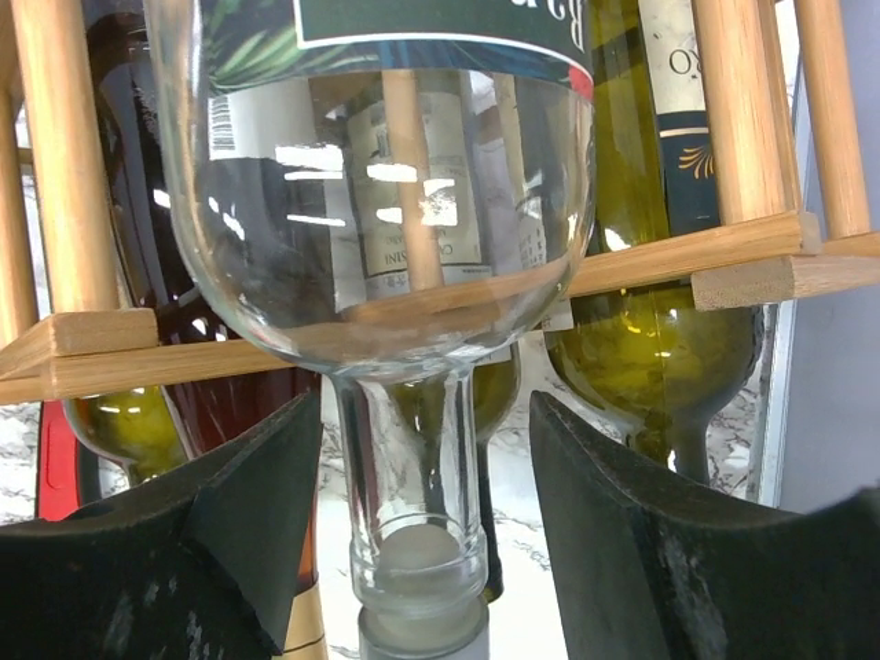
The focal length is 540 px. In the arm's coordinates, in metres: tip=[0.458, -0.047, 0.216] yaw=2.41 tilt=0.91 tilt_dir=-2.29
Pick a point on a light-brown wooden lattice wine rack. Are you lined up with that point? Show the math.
Light-brown wooden lattice wine rack: at (83, 351)
Where the gripper would land if lowered straight down: (423, 404)
Error right in the image: about -0.068 m
Error up in the image: about 0.016 m
Image right, in the arm's axes = (cos(yaw), sin(yaw)) = (cos(2.41), sin(2.41)) = (-0.744, 0.668)
Image up, in the arm's axes = (-sin(yaw), cos(yaw)) = (-0.668, -0.744)
Move = error right * image right + error up * image up = -0.068 * (-0.744, 0.668) + 0.016 * (-0.668, -0.744) = (0.040, -0.057) m
New position = tip + move = (0.458, -0.047) + (0.040, -0.057) = (0.498, -0.104) m
Distance to move = sqrt(0.040^2 + (-0.057)^2) = 0.070 m
Lined up (within 0.02 m)? 0.070 >= 0.02, so no
